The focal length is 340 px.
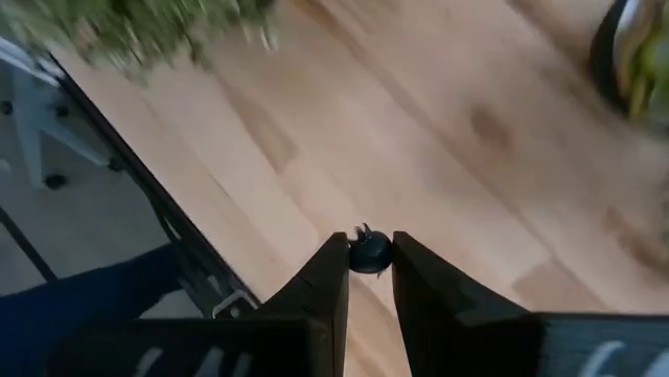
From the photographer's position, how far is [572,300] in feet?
0.814

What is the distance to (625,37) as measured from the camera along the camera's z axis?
6.35 inches

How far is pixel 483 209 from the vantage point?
25.7cm

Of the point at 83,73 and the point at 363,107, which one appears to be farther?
the point at 83,73

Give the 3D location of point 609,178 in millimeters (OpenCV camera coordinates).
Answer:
(184, -7, 231)

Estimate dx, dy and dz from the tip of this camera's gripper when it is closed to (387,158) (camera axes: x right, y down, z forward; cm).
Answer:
(2.6, -4.3, 16.3)

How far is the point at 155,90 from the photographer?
1.068 feet

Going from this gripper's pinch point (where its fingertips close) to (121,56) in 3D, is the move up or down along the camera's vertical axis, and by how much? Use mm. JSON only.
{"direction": "up", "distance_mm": 84}

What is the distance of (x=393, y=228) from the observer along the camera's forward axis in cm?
27.9

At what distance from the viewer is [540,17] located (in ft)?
0.751

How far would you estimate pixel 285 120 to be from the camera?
0.957 ft

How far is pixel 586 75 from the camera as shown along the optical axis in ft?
0.743

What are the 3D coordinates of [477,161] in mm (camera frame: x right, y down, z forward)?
(101, -21, 253)

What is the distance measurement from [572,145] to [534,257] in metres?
0.085

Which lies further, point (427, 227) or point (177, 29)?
point (427, 227)

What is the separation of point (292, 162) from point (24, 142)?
1737mm

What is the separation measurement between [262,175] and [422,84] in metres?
0.156

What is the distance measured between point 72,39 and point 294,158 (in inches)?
6.66

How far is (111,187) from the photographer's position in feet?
4.634

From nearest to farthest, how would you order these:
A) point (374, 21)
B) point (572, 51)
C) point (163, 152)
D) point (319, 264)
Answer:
point (319, 264) → point (572, 51) → point (374, 21) → point (163, 152)

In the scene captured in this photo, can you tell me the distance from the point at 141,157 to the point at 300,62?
19.4 centimetres

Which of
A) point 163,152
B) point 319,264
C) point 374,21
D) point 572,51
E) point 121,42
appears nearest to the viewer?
point 319,264

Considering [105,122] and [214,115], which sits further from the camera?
[105,122]

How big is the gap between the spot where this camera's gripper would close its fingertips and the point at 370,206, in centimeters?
17.3

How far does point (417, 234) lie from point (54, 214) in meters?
1.860

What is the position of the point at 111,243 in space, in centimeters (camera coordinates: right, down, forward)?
(-99.4, 23.3, 144.9)

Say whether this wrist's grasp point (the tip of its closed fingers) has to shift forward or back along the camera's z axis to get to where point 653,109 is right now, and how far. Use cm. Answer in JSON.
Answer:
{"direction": "forward", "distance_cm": 4.8}
